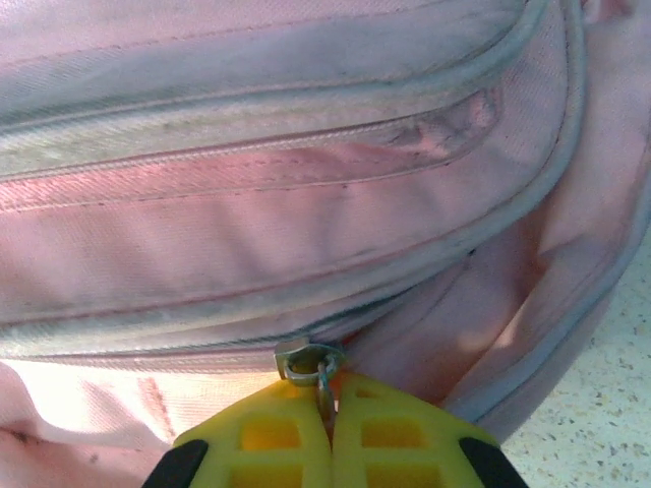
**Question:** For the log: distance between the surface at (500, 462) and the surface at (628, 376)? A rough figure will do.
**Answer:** about 15 centimeters

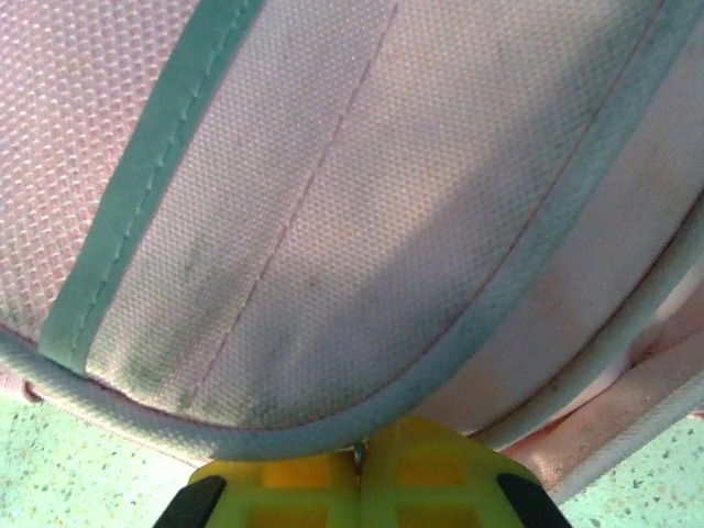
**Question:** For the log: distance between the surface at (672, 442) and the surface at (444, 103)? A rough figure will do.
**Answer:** about 19 centimeters

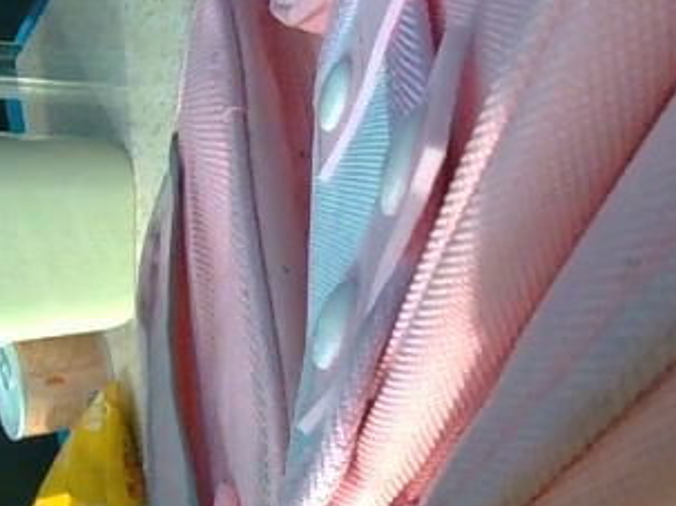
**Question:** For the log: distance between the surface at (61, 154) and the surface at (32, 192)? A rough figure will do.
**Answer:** about 3 centimeters

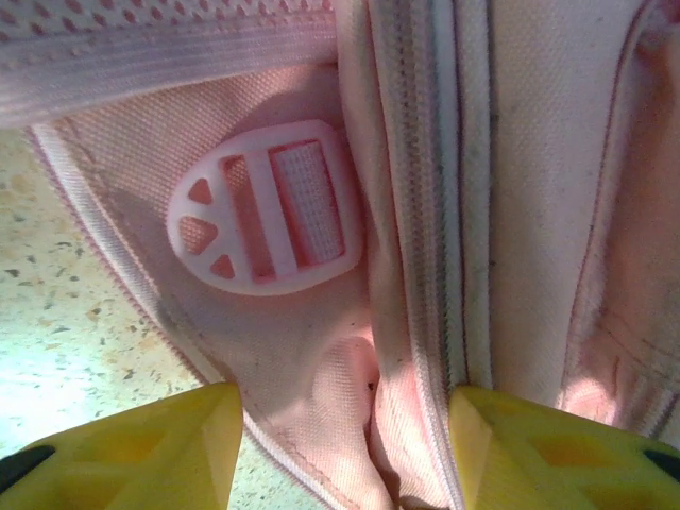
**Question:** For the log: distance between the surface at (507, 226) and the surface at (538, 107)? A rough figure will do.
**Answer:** about 2 centimeters

